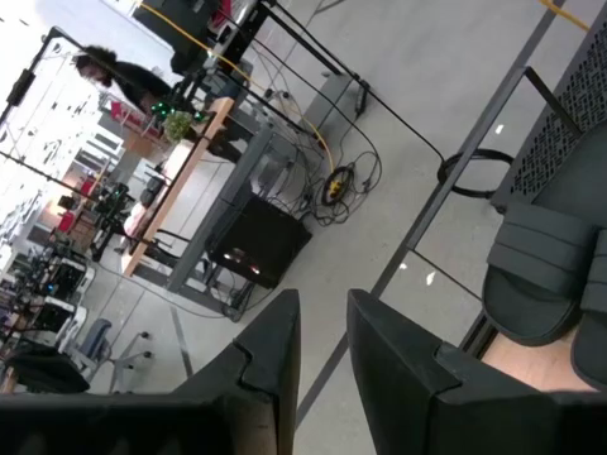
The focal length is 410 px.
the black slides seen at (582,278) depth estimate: 0.36 m
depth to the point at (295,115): 3.03 m
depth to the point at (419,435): 0.06 m
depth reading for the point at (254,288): 2.90 m
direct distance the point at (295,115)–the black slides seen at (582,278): 2.82 m
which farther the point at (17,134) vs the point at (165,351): the point at (165,351)
